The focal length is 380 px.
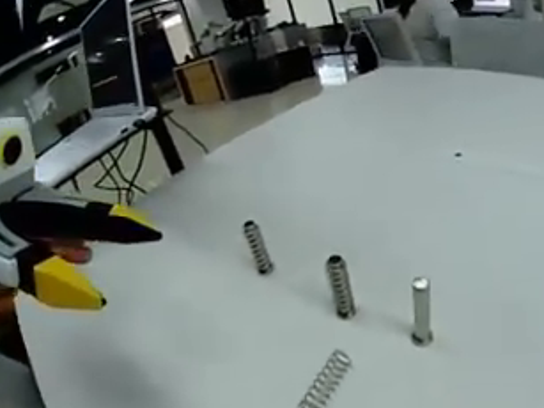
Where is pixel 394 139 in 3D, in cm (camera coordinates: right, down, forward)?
(19.9, -11.3, 59.5)

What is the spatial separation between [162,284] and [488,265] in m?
0.347

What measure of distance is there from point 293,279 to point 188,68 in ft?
17.435

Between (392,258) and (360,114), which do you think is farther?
(360,114)

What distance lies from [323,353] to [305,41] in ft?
18.681

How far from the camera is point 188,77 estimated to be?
5193 millimetres

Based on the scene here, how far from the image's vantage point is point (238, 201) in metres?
0.542

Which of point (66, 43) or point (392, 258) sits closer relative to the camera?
point (392, 258)

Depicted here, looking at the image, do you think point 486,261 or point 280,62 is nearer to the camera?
point 486,261

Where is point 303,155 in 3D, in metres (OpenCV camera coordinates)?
(0.052, -0.083, 0.626)

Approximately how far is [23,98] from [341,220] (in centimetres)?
633.2

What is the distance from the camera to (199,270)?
0.418 m

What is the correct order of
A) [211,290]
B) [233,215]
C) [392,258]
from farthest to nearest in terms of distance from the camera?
[233,215], [211,290], [392,258]

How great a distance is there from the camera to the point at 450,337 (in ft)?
0.802

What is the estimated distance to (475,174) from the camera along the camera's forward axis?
1.433 feet

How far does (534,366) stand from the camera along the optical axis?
197 mm

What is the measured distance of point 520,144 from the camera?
48.1 centimetres

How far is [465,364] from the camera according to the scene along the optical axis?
221mm

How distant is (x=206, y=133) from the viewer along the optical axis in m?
3.841

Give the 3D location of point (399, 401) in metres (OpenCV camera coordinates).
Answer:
(0.085, 0.128, 0.213)

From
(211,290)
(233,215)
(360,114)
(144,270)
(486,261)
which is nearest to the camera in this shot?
(486,261)

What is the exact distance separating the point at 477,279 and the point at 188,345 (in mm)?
266

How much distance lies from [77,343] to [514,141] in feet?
2.184
